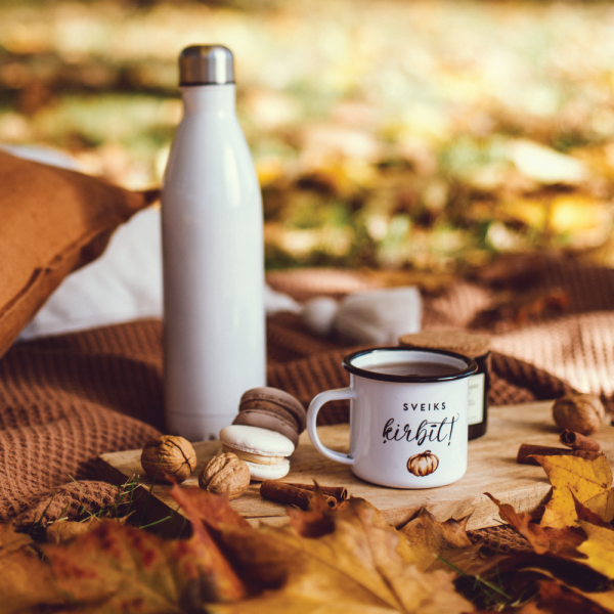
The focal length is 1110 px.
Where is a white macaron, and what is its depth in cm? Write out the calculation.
Pixel: (259, 449)
Edges: (221, 430), (289, 467)
Size in the image = sqrt((289 - 221)**2 + (467 - 430)**2) = 77 px
True size ~ 4.8 cm
Depth = focal length * true size / size in the image = 1110 * 4.8 / 77 = 69.2 cm
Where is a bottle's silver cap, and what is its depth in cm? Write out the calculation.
Pixel: (206, 66)
Edges: (179, 67), (233, 64)
Size in the image = sqrt((233 - 179)**2 + (67 - 64)**2) = 54 px
True size ~ 3.7 cm
Depth = focal length * true size / size in the image = 1110 * 3.7 / 54 = 76.1 cm
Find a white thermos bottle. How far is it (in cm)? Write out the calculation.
Pixel: (211, 254)
Edges: (211, 45), (211, 438)
Size in the image = 438 - 45 = 393 px
True size ~ 27.5 cm
Depth = focal length * true size / size in the image = 1110 * 27.5 / 393 = 77.7 cm
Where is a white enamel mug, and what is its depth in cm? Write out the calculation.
Pixel: (403, 415)
Edges: (332, 458), (475, 368)
Size in the image = sqrt((475 - 332)**2 + (458 - 368)**2) = 169 px
True size ~ 10.2 cm
Depth = focal length * true size / size in the image = 1110 * 10.2 / 169 = 67.0 cm
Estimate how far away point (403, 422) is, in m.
0.663
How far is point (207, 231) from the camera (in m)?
0.766
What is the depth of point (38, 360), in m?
0.949
